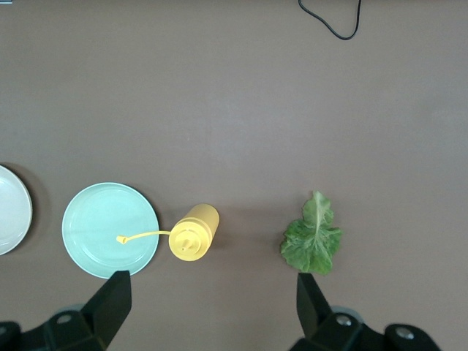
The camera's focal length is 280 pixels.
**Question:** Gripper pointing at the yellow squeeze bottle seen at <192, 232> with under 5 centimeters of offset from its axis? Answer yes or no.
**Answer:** no

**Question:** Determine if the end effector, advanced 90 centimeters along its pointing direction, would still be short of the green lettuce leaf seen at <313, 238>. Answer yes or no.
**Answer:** no

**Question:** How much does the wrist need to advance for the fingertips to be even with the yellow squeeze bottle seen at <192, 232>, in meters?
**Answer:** 0.244 meters

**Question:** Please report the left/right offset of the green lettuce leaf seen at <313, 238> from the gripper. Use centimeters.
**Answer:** 16.9 centimeters right

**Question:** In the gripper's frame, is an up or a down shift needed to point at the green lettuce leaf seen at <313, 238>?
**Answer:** down

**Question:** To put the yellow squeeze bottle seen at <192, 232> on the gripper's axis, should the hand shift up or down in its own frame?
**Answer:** down

